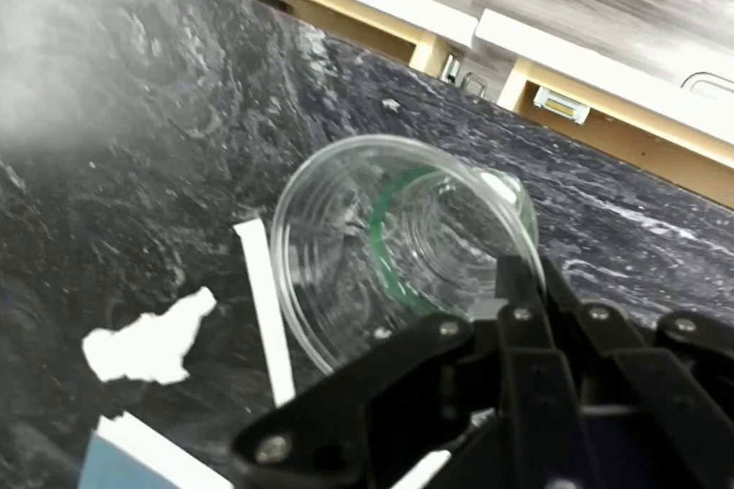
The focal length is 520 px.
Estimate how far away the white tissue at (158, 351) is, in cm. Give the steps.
Real size ~ 6.1 cm
Endpoints: (144, 313), (171, 382)
Size in the image = sqrt((171 - 144)**2 + (382 - 313)**2) = 74 px
Depth = focal length * real size / size in the image = 520 * 6.1 / 74 = 42.9 cm
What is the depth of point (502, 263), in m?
0.161
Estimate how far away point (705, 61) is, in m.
1.089
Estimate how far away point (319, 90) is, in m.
0.359
